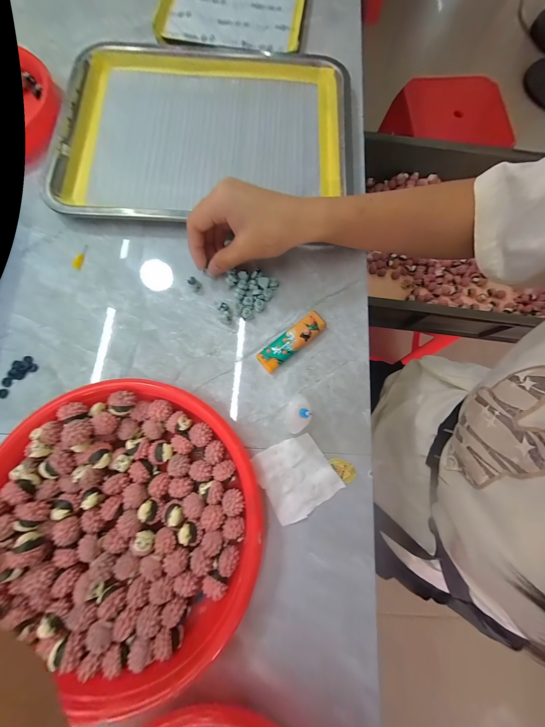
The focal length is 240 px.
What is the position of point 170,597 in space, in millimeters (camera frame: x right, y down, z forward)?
(-81, 187, 192)

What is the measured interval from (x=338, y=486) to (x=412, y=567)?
232mm

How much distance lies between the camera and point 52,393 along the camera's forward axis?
24.0 cm

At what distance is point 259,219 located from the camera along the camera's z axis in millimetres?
207

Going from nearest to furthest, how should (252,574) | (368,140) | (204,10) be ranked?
(252,574) < (204,10) < (368,140)

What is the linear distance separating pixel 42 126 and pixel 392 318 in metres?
0.646

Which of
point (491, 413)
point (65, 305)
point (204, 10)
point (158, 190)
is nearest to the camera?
point (491, 413)

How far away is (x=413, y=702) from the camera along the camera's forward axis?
8.21 inches

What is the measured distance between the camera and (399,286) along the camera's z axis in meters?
0.599

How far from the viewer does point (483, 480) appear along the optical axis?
201 mm

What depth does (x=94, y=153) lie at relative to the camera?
291mm

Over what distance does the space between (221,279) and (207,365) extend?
96 millimetres

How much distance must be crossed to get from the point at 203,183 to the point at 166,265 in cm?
12.8

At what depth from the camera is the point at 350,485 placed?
0.226 metres

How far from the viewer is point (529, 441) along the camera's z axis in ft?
0.587

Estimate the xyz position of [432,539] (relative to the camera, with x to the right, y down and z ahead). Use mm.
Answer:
(202, 223, 305)

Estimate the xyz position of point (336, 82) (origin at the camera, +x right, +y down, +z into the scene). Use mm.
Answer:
(83, -364, 312)

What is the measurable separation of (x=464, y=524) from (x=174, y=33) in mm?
684

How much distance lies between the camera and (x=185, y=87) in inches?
12.79

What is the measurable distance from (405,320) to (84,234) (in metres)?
0.585

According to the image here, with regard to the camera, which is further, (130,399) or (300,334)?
(300,334)

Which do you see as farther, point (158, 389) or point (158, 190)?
point (158, 190)
